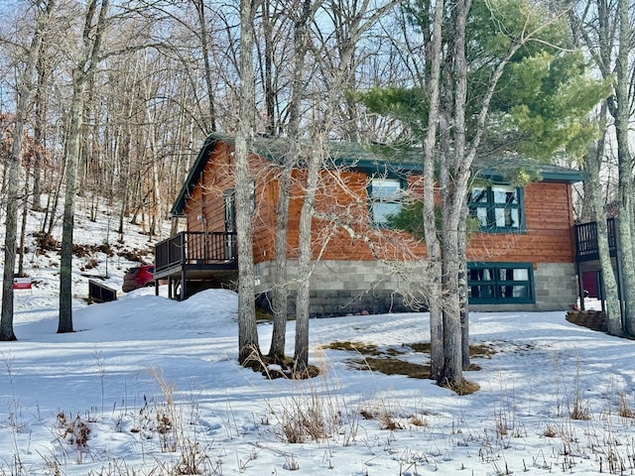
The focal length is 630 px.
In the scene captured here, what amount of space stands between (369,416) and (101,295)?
17874mm

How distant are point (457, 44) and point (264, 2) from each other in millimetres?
4520

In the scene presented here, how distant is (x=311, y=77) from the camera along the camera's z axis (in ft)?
45.6

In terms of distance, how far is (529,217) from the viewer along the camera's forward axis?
20.5 m

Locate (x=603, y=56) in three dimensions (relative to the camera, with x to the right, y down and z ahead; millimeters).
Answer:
(7435, -4729, 16406)

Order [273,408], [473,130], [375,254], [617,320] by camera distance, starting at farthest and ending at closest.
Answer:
[617,320], [473,130], [375,254], [273,408]

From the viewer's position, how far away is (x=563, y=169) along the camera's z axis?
2083 centimetres

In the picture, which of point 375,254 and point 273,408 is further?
point 375,254

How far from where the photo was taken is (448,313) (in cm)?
1014

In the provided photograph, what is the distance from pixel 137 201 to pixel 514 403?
3192 cm

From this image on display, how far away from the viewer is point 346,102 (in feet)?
47.5

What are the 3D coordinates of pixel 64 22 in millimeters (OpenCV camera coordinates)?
(-6452, -5514, 16141)

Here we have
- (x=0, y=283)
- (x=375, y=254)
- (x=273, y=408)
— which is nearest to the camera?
(x=273, y=408)

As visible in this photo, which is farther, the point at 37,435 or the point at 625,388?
the point at 625,388

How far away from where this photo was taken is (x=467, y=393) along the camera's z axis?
10.3m

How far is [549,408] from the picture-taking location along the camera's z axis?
9.43 meters

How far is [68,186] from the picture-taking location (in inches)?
657

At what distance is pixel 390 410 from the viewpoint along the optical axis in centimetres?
870

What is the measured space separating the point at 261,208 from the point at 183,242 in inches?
99.1

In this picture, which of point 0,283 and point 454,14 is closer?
point 454,14

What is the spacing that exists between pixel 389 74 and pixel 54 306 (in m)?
15.5

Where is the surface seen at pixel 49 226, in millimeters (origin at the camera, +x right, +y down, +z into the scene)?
(-13098, -557, 30828)

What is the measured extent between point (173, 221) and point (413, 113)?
20.4 m
